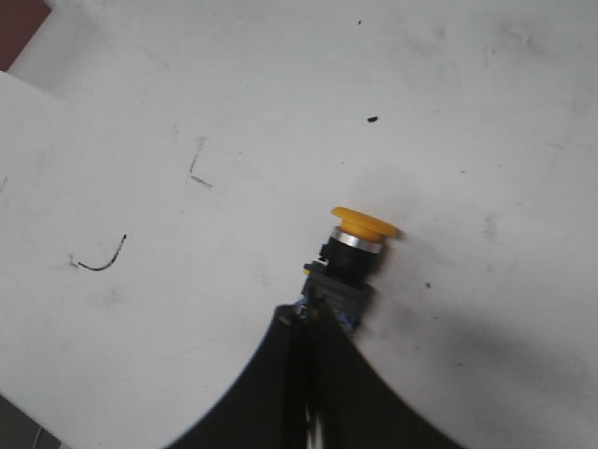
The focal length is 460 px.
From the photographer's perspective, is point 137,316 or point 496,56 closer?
point 496,56

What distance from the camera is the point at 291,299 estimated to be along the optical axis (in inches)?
10.85

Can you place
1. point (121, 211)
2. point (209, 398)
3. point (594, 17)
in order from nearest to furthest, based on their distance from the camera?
point (594, 17), point (209, 398), point (121, 211)

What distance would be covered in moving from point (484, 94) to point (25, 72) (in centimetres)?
30.9

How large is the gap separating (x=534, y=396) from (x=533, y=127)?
13.9 centimetres

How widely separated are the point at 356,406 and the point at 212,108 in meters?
0.249

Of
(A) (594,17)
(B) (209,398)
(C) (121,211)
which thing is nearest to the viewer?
(A) (594,17)

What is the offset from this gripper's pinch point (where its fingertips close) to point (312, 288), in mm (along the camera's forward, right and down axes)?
(129, 6, 8)

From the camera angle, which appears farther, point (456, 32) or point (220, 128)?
point (220, 128)

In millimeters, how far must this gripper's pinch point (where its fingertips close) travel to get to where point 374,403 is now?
46

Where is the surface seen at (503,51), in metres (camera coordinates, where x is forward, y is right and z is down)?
(0.249, 0.111, -0.087)

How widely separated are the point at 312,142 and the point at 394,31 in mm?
78

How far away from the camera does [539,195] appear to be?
9.53 inches

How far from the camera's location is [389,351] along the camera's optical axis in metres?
0.259

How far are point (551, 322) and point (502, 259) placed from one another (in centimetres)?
3.9

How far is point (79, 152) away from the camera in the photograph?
31.7 cm

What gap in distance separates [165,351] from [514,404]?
8.03 inches

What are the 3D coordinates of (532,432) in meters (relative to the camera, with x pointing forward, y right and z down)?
(0.239, 0.122, 0.113)

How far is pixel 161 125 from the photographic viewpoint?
30.2cm

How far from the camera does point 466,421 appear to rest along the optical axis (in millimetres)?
247

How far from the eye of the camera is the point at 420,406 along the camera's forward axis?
0.254m

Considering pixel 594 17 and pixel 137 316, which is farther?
pixel 137 316

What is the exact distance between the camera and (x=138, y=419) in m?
0.298

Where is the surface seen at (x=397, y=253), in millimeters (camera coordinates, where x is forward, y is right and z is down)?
(260, 57, 22)

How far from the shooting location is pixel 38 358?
0.319 meters

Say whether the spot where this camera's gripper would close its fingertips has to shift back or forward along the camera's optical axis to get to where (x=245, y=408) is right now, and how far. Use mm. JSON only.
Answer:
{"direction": "back", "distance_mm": 45}

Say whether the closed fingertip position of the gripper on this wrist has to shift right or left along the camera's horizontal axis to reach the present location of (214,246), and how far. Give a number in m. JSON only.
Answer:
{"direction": "left", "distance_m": 0.054}
